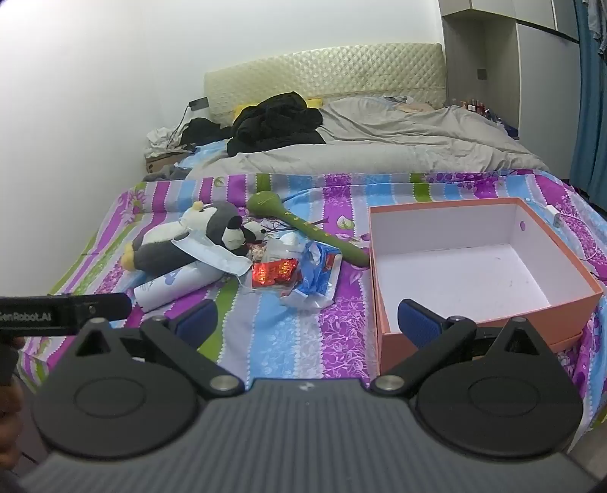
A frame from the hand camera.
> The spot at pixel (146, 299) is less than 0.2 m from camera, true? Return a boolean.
false
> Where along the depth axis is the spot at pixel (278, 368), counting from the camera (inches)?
15.5 in.
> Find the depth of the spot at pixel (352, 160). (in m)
0.863 m.
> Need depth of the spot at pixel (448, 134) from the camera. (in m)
The camera is 0.993 m from the spot at pixel (448, 134).
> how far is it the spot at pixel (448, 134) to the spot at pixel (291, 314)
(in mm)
I'd say 956 mm.
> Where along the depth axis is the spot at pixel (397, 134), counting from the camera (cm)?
I'd estimate 108.4 cm.
